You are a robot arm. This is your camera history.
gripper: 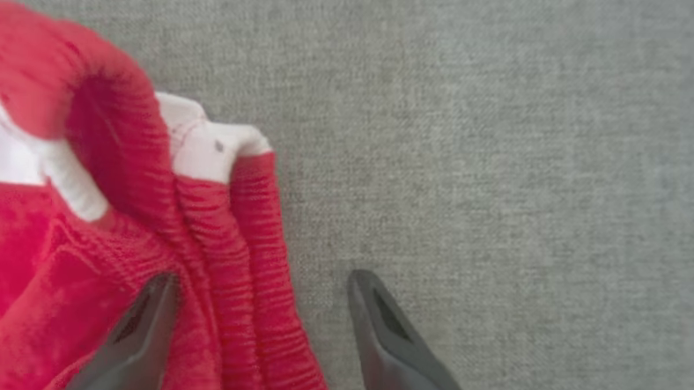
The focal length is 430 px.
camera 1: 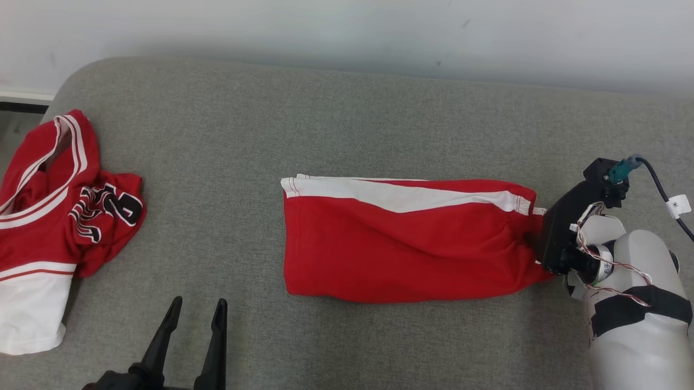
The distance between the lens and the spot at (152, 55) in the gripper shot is 11 centimetres.
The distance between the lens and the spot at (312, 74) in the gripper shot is 11 centimetres.
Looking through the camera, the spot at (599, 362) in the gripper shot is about 10 centimetres away.
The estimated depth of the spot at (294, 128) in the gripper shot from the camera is 11 centimetres.
